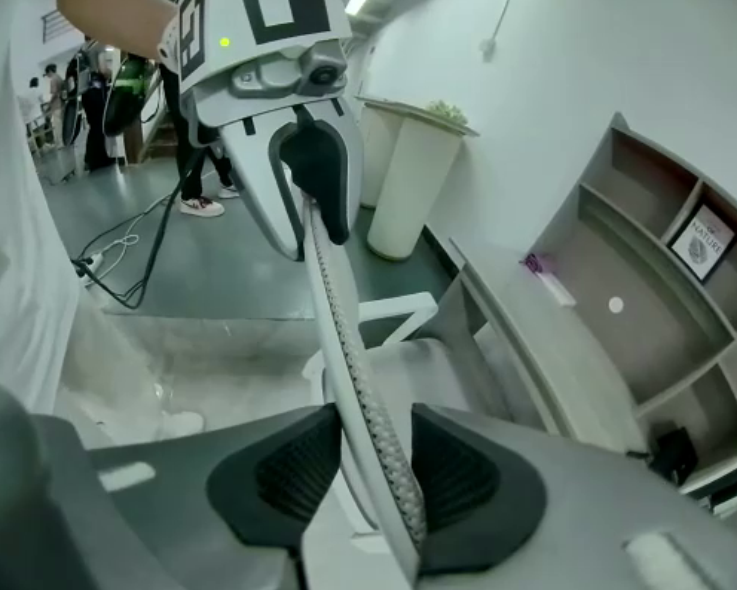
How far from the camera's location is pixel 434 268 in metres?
1.34

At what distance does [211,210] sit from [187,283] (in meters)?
0.54

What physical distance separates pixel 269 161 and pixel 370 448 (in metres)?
0.16

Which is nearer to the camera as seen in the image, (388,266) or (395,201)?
(395,201)

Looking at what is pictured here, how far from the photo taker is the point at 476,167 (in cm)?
106.6

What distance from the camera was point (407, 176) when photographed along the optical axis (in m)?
0.98

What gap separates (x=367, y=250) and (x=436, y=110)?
0.81m

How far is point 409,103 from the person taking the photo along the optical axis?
170.6cm

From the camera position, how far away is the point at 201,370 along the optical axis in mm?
844

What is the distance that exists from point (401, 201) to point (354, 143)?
99.9 cm

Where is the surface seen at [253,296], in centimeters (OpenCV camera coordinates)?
(-47.6, 0.6, 87.4)

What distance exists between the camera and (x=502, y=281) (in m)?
0.58

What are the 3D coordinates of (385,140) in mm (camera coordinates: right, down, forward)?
(109, -1036, 1327)

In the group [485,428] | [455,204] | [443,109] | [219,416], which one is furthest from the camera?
[455,204]

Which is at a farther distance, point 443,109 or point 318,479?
point 443,109

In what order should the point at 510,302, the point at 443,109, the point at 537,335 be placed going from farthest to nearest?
the point at 443,109
the point at 510,302
the point at 537,335

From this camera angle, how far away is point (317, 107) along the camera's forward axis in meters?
0.13

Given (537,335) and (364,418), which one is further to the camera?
(537,335)

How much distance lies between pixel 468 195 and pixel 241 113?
130.9cm

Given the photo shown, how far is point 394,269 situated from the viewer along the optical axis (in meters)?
1.23

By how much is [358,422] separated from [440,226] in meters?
1.47

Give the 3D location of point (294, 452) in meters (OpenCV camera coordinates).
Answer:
(-0.026, 0.055, 0.067)

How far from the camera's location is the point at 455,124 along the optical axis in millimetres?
759
